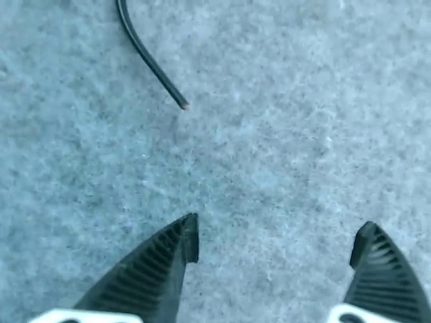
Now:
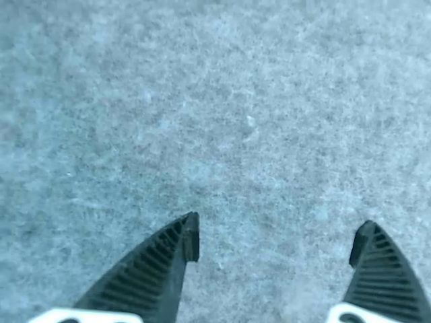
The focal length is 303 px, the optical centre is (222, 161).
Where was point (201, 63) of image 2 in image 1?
[289, 75]
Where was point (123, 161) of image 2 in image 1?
[197, 154]
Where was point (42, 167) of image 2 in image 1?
[119, 143]
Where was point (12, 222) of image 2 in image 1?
[79, 190]
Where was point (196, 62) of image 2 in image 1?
[286, 73]
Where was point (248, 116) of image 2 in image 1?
[325, 136]
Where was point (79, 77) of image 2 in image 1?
[172, 63]
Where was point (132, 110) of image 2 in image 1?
[215, 106]
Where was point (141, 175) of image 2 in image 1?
[211, 171]
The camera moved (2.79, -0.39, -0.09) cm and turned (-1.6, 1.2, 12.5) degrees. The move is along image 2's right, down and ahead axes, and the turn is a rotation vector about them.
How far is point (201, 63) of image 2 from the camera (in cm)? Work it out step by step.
In image 1: (289, 75)
Lens distortion: small
Corrected for the turn = (289, 75) rotated by (1.6, -1.2, -12.5) degrees = (262, 54)
Shift in x = 262 - 201 = 61 px
Pixels from centre = 262 - 222 = 40 px
Depth = (focal length * move right - pixels from centre * move ahead) / shift = (303 * 2.79 - 40 * (-0.09)) / 61 = (845.37 - (-3.6)) / 61 = 848.97 / 61 = 13.9 cm
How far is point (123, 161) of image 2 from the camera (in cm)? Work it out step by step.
In image 1: (197, 154)
Lens distortion: small
Corrected for the turn = (197, 154) rotated by (1.6, -1.2, -12.5) degrees = (189, 152)
Shift in x = 189 - 123 = 66 px
Pixels from centre = 189 - 222 = -33 px
Depth = (focal length * move right - pixels from centre * move ahead) / shift = (303 * 2.79 - (-33) * (-0.09)) / 66 = (845.37 - 2.97) / 66 = 842.4 / 66 = 12.8 cm
